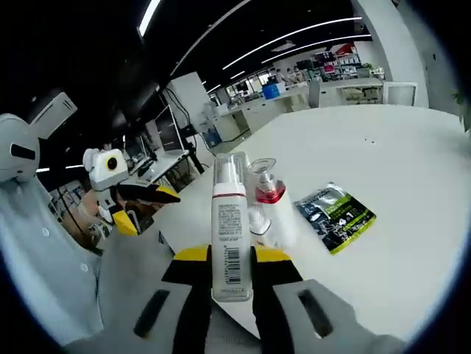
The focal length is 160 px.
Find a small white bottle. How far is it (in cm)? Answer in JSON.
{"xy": [231, 237], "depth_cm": 10.5}
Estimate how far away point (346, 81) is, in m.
1.817
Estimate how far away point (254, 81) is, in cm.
488.9
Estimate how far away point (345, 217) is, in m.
0.229
